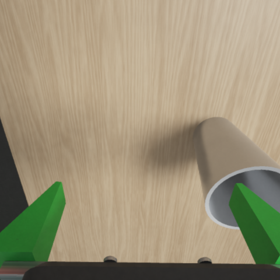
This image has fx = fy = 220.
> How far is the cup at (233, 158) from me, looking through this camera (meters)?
0.179 meters
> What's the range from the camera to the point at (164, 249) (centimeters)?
38.7 centimeters
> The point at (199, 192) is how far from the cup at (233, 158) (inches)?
5.9 inches
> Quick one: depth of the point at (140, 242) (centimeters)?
37.8 centimeters
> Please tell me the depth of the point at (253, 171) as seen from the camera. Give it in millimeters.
228 millimeters
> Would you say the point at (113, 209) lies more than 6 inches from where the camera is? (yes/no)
yes
